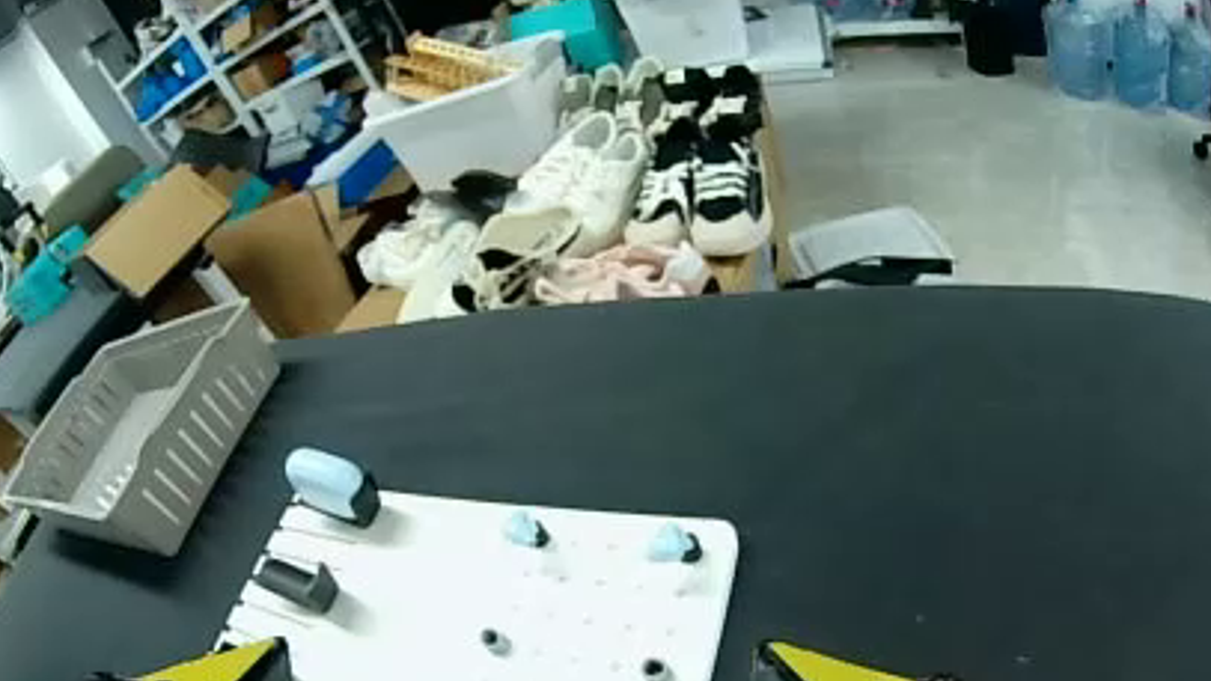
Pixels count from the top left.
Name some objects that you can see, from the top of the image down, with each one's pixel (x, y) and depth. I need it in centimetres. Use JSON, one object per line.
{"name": "cardboard box", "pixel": [266, 16], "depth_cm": 294.5}
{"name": "cardboard box", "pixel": [269, 69], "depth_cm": 328.3}
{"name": "white plastic bin", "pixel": [498, 126], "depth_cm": 113.7}
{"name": "white sneaker", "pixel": [551, 176], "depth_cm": 95.6}
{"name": "white sneaker", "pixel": [602, 197], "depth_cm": 92.1}
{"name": "black sneaker", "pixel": [730, 215], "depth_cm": 77.9}
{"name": "black sneaker", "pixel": [662, 215], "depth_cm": 84.4}
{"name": "cardboard box", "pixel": [156, 233], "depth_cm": 126.5}
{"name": "cardboard box", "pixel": [281, 254], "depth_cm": 161.2}
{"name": "white sneaker", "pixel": [510, 254], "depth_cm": 82.5}
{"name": "cardboard box", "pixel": [379, 307], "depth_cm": 108.6}
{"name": "gray plastic basket", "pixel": [135, 447], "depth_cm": 62.2}

